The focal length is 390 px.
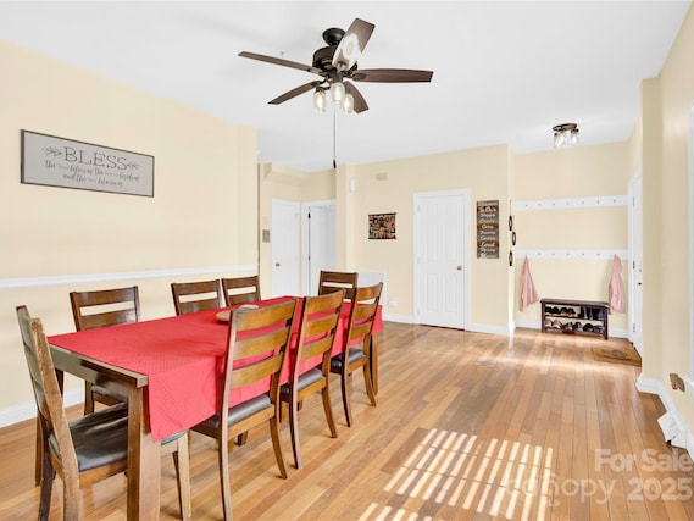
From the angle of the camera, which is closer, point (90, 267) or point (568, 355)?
point (90, 267)

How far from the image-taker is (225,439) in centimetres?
165

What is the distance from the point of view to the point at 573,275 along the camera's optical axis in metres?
5.54

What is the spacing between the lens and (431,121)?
4.32 metres

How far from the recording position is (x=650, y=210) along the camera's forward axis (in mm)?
3261

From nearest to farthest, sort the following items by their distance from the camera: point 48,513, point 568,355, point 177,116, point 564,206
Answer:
1. point 48,513
2. point 177,116
3. point 568,355
4. point 564,206

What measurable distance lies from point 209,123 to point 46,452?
10.9 ft

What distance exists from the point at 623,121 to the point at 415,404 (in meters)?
3.94

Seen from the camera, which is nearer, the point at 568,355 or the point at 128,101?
the point at 128,101

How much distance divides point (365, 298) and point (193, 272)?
2.11 meters

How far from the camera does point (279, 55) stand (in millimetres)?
2850

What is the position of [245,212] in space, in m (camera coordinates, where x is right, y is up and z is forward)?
(-1.16, 0.54, 4.37)

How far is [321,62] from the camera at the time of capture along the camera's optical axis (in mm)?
2442

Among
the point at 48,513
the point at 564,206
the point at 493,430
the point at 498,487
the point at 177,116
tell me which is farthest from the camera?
the point at 564,206

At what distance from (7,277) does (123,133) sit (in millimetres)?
1442

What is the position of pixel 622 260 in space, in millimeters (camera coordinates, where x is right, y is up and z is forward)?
(3625, 0, 5259)

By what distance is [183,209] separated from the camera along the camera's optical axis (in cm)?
376

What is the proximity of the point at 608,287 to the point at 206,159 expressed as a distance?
5341 millimetres

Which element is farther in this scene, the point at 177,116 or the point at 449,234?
the point at 449,234

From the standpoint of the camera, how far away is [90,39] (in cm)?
254

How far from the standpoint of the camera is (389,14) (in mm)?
2359

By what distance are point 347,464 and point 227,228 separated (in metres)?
2.88

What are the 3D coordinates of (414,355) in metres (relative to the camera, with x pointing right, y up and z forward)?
(0.73, -1.05, 4.30)
